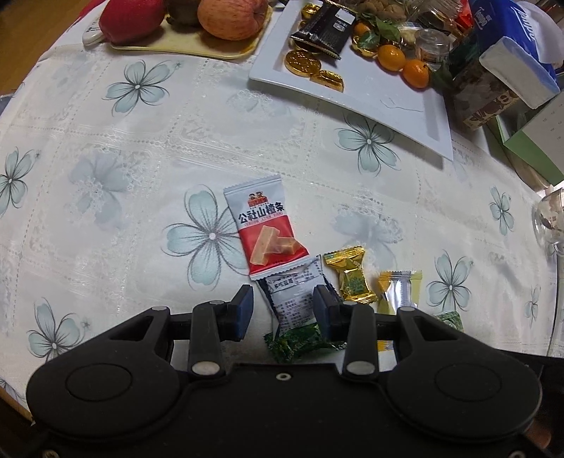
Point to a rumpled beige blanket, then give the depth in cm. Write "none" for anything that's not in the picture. none
What's the distance between the spot at pixel (376, 282) and the silver-yellow packet seen at (400, 291)? Use cm. Write "none" for anything that's not in the picture. 2.4 cm
Give the pixel coordinates of a green candy. Write "none" for anything that's not in the picture. (294, 344)
Please estimate how far the spot at pixel (208, 307) lies from the yellow tray seen at (183, 48). Use cm. Write "none" for anything that's not in the picture. 28.6 cm
